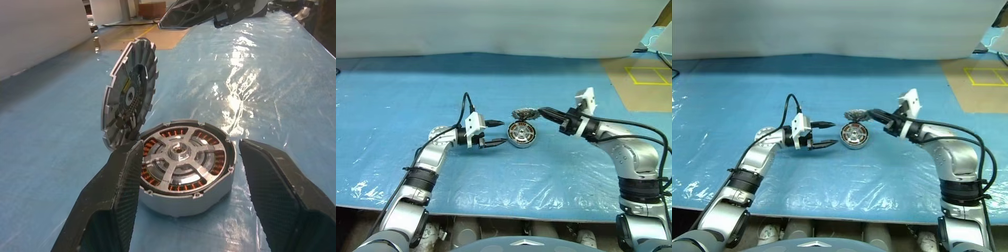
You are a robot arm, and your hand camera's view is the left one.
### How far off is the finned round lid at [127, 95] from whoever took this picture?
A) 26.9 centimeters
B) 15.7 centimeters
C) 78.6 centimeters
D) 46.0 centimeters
B

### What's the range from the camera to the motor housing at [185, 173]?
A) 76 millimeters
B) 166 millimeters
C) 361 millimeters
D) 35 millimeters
B

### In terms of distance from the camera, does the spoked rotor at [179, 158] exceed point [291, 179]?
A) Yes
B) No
A

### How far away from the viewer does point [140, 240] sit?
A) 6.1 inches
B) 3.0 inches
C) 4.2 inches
A

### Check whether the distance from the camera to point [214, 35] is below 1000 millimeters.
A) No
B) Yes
B

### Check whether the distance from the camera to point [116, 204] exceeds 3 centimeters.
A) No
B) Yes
B

